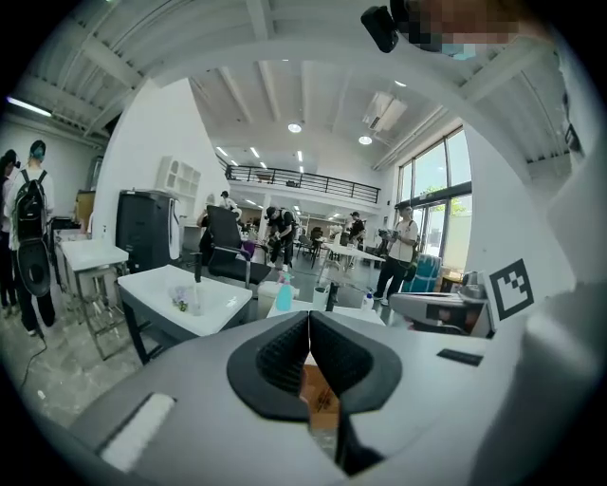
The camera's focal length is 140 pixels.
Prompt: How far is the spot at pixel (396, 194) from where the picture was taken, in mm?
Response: 5103mm

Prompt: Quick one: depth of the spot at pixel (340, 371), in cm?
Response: 6.6cm

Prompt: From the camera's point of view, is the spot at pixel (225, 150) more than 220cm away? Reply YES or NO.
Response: YES

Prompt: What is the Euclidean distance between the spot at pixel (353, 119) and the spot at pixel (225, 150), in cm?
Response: 560.8cm

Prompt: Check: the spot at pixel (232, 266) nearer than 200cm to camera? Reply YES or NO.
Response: YES

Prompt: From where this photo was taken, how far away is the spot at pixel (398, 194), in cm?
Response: 507.4cm

